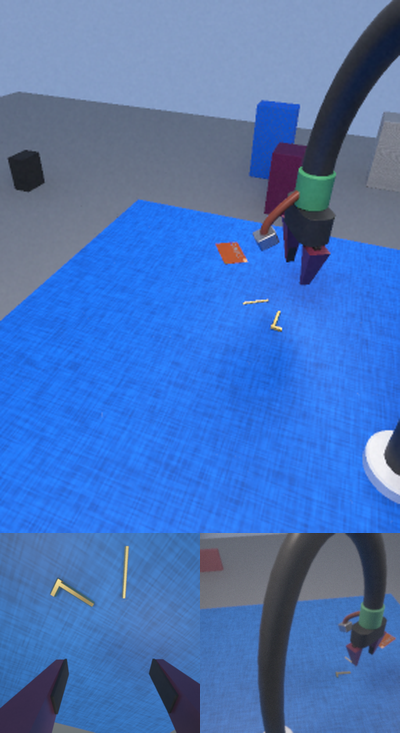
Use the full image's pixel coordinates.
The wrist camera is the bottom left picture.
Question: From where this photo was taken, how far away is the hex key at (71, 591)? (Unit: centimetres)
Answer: Around 14.1cm

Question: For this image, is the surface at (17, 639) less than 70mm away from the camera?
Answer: No

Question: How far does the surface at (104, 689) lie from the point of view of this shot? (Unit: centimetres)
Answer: Around 23.1cm

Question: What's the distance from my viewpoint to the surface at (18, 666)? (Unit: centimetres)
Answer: Around 19.8cm

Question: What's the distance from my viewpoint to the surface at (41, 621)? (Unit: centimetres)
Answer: Around 16.4cm

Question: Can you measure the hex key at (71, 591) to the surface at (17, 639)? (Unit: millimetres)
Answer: Around 106mm

